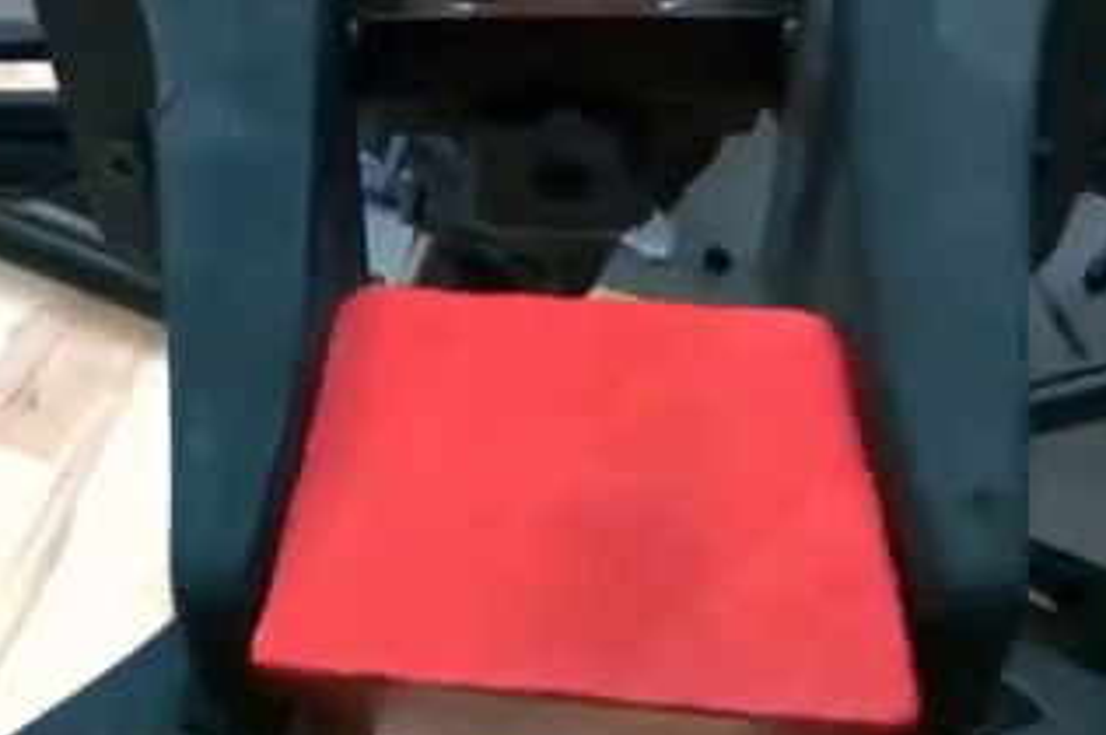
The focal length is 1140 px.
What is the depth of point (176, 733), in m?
0.060
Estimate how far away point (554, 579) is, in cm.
6.2
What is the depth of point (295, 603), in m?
0.062
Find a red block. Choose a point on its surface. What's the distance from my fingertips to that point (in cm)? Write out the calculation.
Where the fingertips would meet: at (528, 526), depth ≈ 11.0 cm
Red block: at (589, 575), depth ≈ 6.2 cm
Forward = object depth − fingertip depth = 6.2 − 11.0 = -4.8 cm
Right of the fingertips ≈ -0.1 cm
Down from the fingertips ≈ -0.6 cm
Total distance = √(forward² + right² + down²) = √((-4.8)² + (-0.1)² + (-0.6)²) = 4.8 cm
